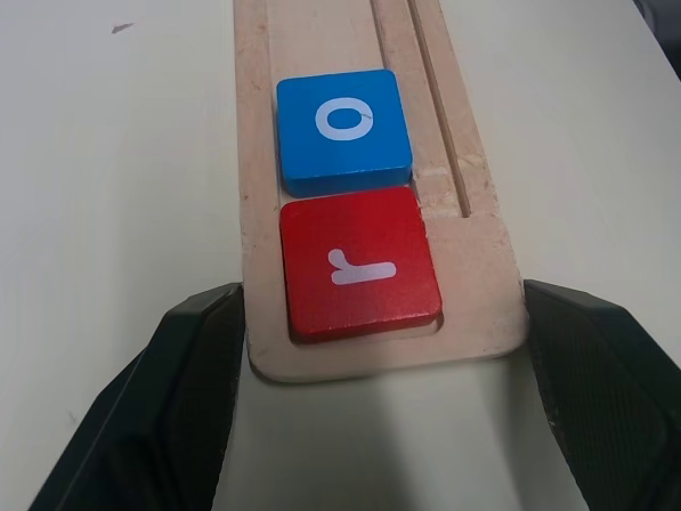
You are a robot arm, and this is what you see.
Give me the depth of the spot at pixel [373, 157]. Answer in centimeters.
10 centimeters
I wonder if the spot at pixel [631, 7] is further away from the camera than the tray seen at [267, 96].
yes
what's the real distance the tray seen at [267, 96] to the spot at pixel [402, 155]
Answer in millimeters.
44 millimeters
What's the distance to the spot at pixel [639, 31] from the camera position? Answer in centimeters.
14 centimeters
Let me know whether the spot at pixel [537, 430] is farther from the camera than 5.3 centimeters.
yes
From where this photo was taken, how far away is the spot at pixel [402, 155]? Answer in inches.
4 inches
